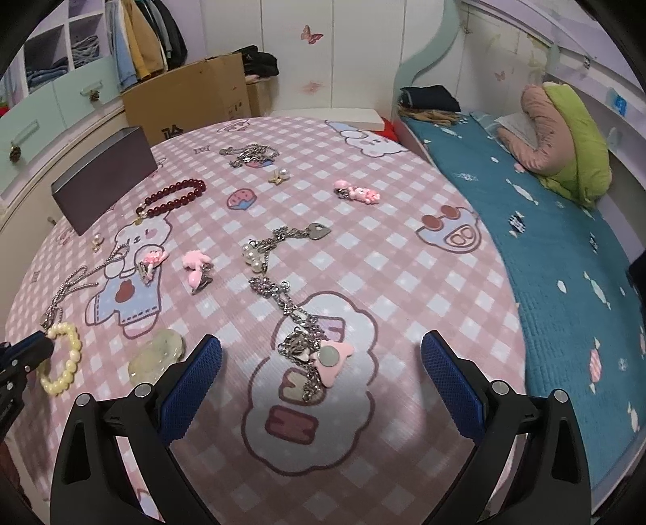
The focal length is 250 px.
- Could you figure out which of point (148, 360) and point (421, 464) is farther away?
= point (148, 360)
- Camera distance of point (479, 348)? Give it in millimeters. Digits only.
= 112
- Point (371, 86) vs point (349, 226), which is nearer the lens?
= point (349, 226)
